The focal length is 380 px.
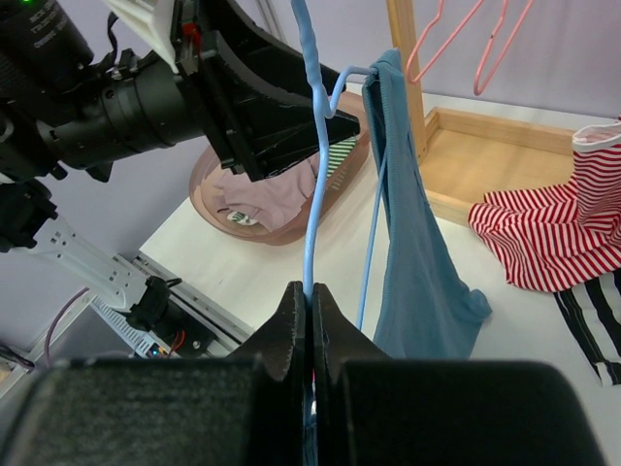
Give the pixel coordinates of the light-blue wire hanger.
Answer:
(321, 175)

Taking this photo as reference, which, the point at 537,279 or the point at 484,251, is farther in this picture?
the point at 484,251

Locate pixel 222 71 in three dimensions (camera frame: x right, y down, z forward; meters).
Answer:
(-0.051, -0.092, 0.209)

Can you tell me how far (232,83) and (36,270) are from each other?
821 millimetres

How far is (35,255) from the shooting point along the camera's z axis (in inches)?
19.30

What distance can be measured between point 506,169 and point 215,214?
0.605m

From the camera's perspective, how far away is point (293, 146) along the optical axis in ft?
0.873

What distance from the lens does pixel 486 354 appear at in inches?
21.96

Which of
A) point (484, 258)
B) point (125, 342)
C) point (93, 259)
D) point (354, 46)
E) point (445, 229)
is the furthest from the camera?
point (354, 46)

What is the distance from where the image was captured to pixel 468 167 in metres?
0.763

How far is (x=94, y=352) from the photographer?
78.6 centimetres

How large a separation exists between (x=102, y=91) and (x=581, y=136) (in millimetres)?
447

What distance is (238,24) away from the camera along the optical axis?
0.248m

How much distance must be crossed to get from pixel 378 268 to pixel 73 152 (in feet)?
1.764

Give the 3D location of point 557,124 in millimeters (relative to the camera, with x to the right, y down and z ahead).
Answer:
(496, -229, 766)

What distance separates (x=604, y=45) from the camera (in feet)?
2.134

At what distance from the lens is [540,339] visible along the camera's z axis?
1.798 ft

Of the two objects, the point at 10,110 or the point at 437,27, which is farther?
the point at 437,27
